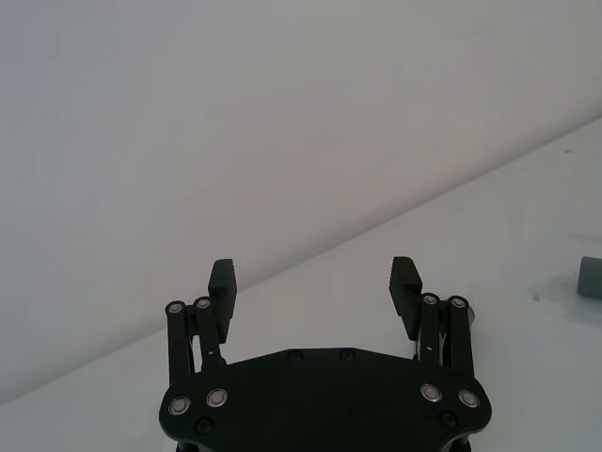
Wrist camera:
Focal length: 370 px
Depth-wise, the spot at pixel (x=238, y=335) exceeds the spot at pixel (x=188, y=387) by 6 in.
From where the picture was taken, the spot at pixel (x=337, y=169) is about 15 in away.
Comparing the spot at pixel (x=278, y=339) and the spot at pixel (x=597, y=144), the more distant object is the spot at pixel (x=597, y=144).
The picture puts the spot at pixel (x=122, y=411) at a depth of 9 in.
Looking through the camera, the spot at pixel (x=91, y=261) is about 12 in away.
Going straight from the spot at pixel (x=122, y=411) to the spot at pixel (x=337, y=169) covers 11 in.
